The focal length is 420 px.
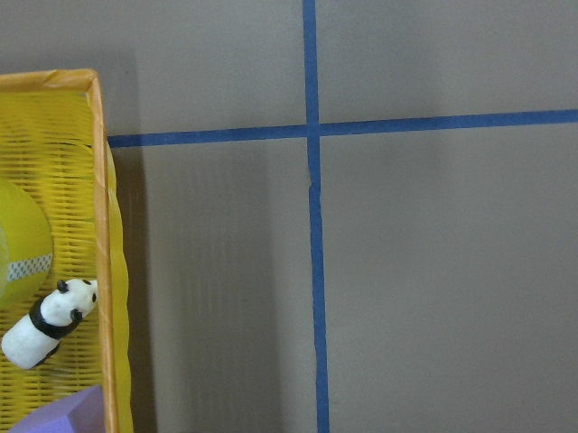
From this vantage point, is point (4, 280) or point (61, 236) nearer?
point (4, 280)

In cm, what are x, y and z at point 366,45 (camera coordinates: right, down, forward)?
(6.1, -13.6, 33.4)

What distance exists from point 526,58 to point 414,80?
8.6 centimetres

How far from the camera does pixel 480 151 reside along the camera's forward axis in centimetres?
32.9

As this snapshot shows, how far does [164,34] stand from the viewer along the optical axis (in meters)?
0.347

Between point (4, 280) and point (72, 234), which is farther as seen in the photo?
point (72, 234)

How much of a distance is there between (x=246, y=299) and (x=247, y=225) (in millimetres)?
62

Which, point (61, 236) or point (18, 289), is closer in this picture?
point (18, 289)

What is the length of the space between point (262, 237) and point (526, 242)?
0.210 m

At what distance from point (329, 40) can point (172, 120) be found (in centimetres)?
14.4

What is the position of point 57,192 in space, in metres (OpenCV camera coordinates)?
(-0.196, -0.019, 0.351)

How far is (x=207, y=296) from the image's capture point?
1.154 feet

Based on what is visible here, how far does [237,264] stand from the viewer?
34.9cm

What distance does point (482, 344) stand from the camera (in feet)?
1.096

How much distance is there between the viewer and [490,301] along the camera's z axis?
33.2 centimetres

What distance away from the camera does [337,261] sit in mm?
342

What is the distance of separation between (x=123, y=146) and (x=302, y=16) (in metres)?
0.183

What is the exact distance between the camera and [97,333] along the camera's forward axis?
1.160ft

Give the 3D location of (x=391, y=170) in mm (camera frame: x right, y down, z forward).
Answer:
(81, -36, 336)

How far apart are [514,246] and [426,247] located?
2.66 inches

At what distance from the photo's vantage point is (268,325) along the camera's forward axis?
0.348 metres
